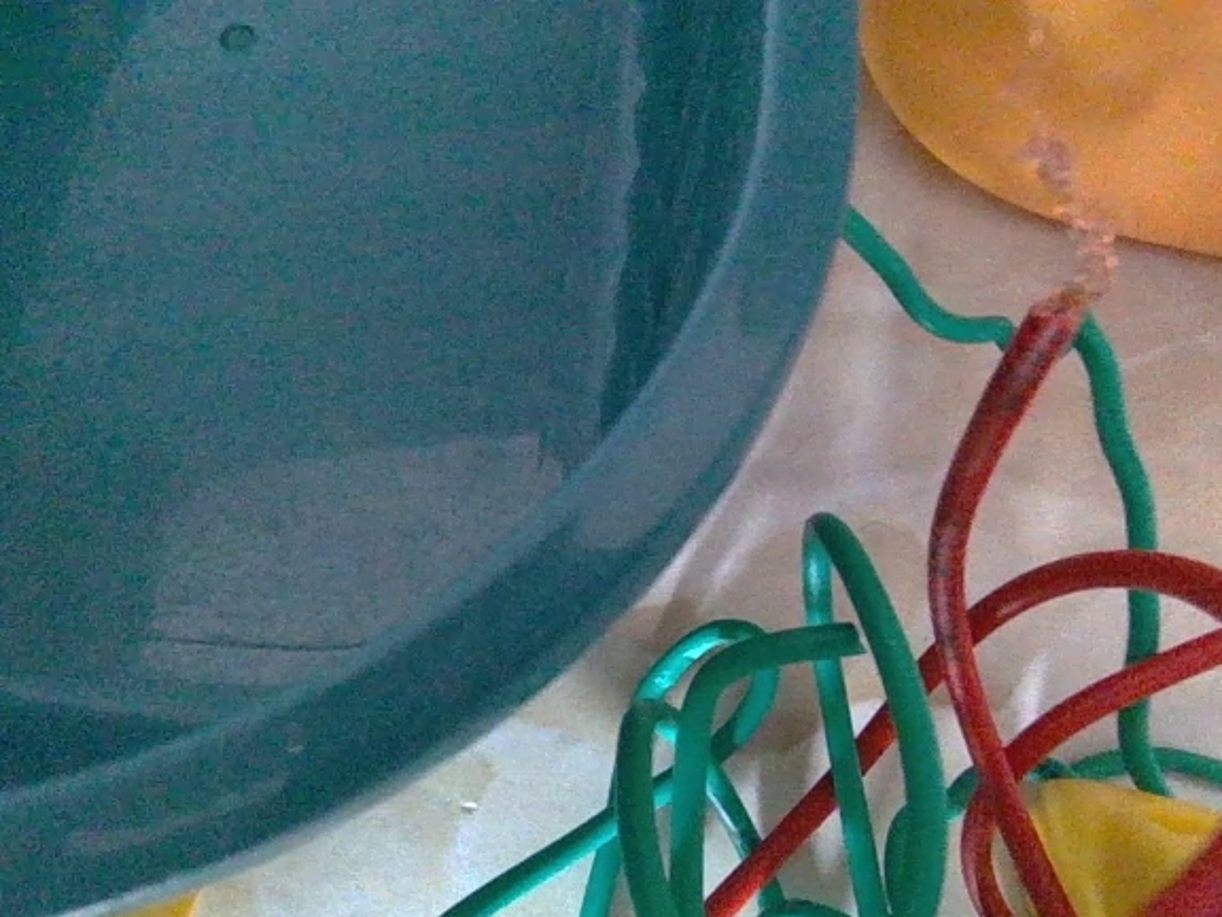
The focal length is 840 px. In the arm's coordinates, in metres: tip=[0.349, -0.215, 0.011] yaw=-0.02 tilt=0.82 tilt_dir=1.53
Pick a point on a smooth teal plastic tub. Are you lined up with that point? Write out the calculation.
Smooth teal plastic tub: pixel (374, 327)
Spot straight below the gripper: (614, 821)
Error right in the image ≈ -0.032 m
Error up in the image ≈ 0.059 m
Image right, in the arm's axes = (cos(yaw), sin(yaw)) = (cos(-0.02), sin(-0.02)) = (1.000, -0.020)
Image up, in the arm's axes = (-sin(yaw), cos(yaw)) = (0.020, 1.000)
Move = error right × image right + error up × image up = -0.032 × (1.000, -0.020) + 0.059 × (0.020, 1.000) = (-0.031, 0.060) m
Goal = tip + move = (0.349, -0.215) + (-0.031, 0.060) = (0.318, -0.155) m
Length of the move = √((-0.031)² + 0.060²) = 0.068 m
Lined up (within 0.02 m)? 0.068 ≥ 0.02, so no
